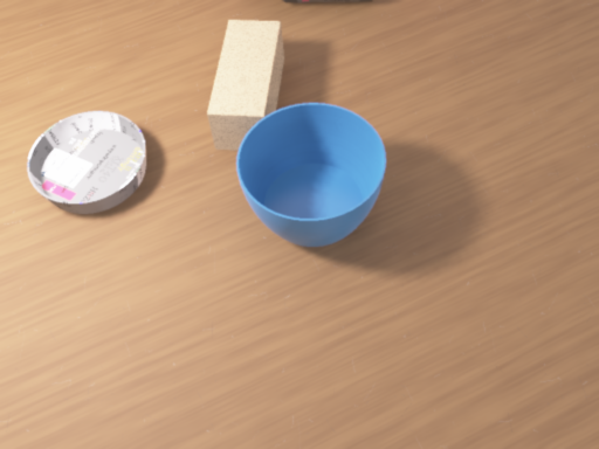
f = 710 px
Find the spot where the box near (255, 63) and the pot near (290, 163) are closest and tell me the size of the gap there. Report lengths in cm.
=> 1.5cm.
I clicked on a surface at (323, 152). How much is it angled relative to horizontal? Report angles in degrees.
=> 68 degrees.
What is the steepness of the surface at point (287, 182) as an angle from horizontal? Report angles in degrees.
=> 0 degrees.
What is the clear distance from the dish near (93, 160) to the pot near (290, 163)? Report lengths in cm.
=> 11.0cm.
